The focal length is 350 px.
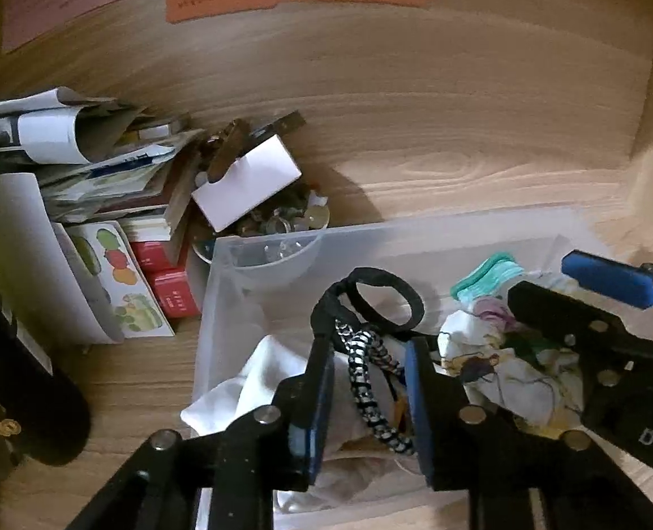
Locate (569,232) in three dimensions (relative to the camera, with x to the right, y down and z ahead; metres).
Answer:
(0.182, -0.024, 0.215)

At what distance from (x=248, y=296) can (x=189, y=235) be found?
62 millimetres

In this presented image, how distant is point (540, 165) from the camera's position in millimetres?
320

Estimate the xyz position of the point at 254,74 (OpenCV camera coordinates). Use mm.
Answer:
(-60, -148, 241)

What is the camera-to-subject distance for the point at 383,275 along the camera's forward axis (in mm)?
208

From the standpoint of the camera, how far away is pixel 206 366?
5.41 inches

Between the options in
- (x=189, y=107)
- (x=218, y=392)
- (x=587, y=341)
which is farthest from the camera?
(x=189, y=107)

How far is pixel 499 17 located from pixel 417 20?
79 mm

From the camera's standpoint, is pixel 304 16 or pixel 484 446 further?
pixel 304 16

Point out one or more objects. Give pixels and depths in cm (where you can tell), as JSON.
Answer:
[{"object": "floral cloth", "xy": [507, 377], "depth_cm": 13.2}, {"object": "white card", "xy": [249, 182], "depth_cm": 22.3}, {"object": "black-and-white braided band", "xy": [368, 394]}, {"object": "clear plastic bin", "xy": [404, 232]}, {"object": "black hair tie", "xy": [387, 292]}]

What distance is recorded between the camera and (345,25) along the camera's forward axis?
223mm

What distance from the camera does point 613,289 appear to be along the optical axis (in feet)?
0.405

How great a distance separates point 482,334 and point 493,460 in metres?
0.105

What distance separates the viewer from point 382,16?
0.219m

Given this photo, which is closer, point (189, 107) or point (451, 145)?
point (189, 107)

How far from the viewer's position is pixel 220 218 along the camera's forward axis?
229mm

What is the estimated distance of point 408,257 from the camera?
22.7 cm

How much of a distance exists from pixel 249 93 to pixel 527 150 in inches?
10.98
